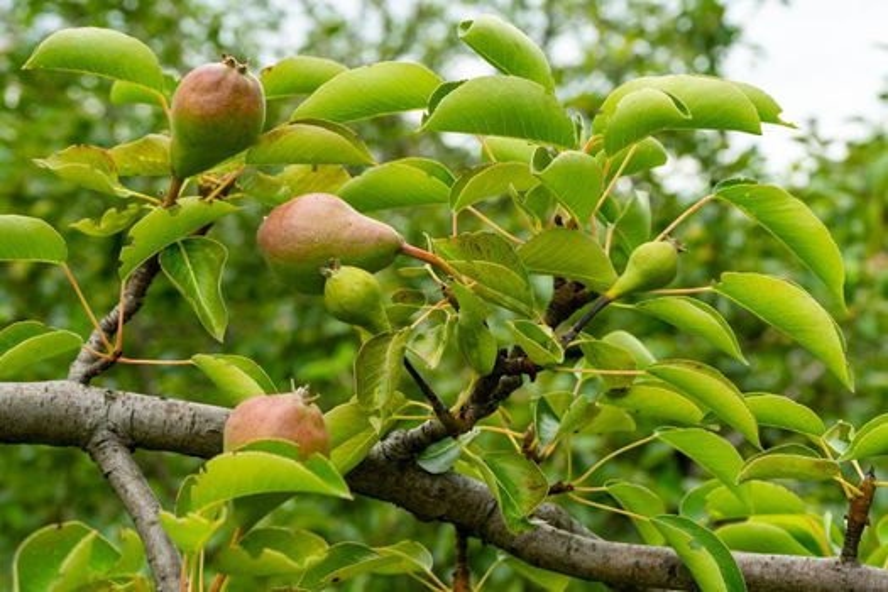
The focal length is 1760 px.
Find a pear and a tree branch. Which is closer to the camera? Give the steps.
Pear: pixel (323, 241), depth ≈ 64.9 cm
Tree branch: pixel (112, 323), depth ≈ 74.2 cm
Compare the depths: 64.9 < 74.2
Closer to the camera: pear
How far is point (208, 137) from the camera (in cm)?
66.6
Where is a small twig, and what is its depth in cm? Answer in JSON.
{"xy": [858, 516], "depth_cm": 72.7}
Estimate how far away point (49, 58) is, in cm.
71.3
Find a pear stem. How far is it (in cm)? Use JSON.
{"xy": [428, 259], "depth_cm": 66.9}
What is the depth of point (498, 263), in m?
0.659
